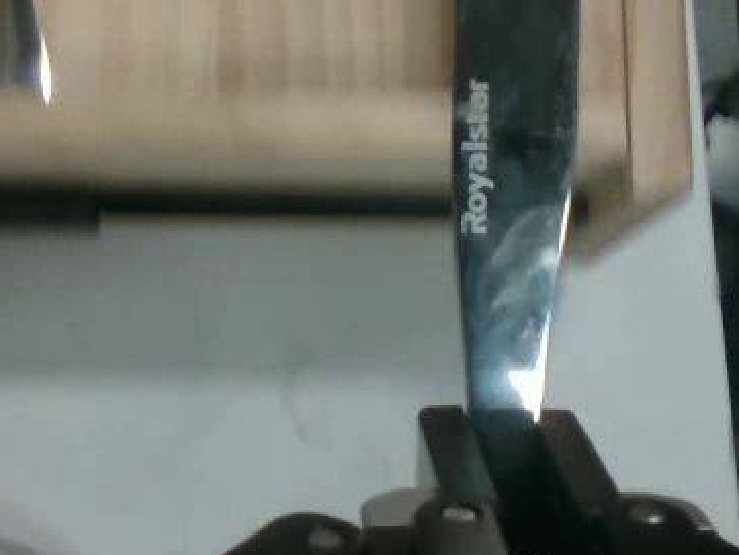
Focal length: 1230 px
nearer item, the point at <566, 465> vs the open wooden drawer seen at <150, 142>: the point at <566, 465>
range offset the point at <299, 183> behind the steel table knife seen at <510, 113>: 0.211 m
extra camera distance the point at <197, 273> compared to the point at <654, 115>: 0.076 m
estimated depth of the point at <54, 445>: 0.414 m
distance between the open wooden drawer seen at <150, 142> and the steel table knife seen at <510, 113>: 0.194 m
